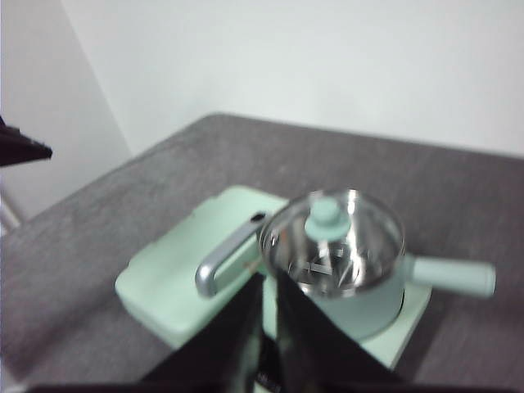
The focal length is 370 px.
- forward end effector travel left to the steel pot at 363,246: 27.0cm
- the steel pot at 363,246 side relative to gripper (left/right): Right
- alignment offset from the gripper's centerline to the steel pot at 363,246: Right 10.8cm; down 13.6cm
